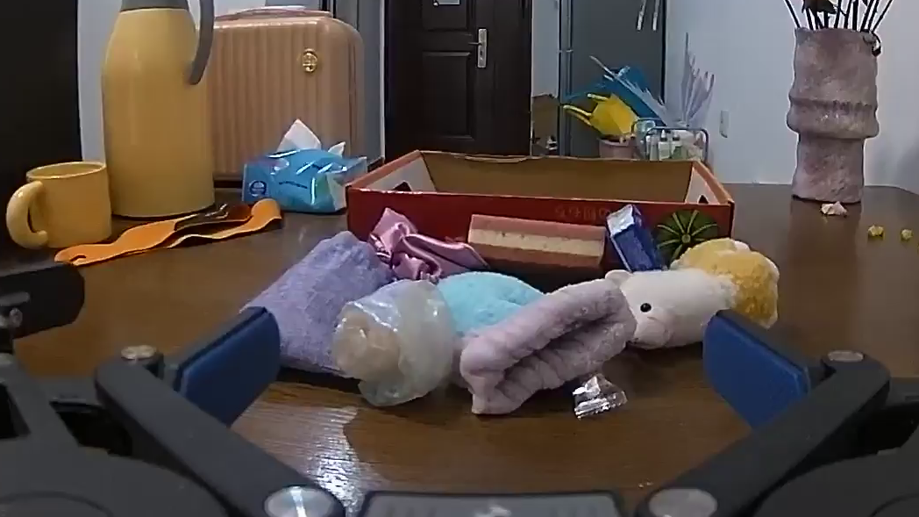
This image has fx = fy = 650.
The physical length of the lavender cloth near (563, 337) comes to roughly 3.8 inches.
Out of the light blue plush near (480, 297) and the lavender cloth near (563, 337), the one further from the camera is the light blue plush.
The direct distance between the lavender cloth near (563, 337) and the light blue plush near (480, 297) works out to 3.1 inches.
